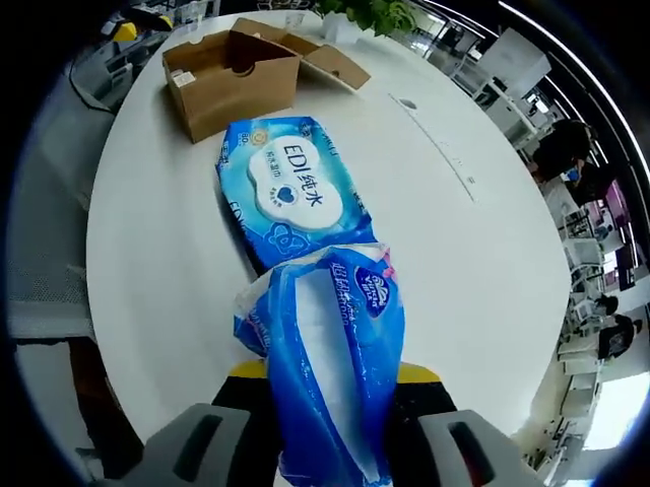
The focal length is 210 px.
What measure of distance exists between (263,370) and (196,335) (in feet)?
0.375

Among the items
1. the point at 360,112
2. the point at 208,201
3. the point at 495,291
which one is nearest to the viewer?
the point at 208,201

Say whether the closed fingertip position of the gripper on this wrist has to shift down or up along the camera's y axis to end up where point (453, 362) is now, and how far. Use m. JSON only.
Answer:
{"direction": "down", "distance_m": 0.068}

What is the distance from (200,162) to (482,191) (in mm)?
465

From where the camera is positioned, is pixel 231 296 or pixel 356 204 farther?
pixel 356 204

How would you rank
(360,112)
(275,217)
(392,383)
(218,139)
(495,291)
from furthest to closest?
(360,112)
(495,291)
(218,139)
(275,217)
(392,383)

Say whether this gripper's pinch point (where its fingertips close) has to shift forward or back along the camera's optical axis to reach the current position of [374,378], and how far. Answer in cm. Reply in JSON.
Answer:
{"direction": "back", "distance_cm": 5.8}

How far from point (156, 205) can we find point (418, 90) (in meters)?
0.630

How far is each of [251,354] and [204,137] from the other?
262mm

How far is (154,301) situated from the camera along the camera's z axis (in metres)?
0.147

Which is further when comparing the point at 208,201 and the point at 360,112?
the point at 360,112

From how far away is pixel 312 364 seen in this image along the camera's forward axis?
0.069m

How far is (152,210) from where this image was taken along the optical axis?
167mm

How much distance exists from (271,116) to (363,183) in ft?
0.548

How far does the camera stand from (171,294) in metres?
0.154

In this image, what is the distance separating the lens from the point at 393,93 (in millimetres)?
357

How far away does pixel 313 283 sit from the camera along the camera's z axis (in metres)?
0.084

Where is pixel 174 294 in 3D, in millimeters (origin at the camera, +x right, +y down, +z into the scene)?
(-147, 31, 155)

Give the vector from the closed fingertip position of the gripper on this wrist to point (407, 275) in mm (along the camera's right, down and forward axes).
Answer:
(68, -39, 97)

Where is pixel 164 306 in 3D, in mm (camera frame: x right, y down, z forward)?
(-157, 43, 149)

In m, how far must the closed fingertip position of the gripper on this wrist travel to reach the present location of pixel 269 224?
0.111

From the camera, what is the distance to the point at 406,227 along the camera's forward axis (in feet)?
0.797

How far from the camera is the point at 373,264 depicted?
9.4 cm

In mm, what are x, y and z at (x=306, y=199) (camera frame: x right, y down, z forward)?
(-24, -52, 178)

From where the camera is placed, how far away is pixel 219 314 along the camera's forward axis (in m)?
0.164

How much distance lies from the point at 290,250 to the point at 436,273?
0.173 m
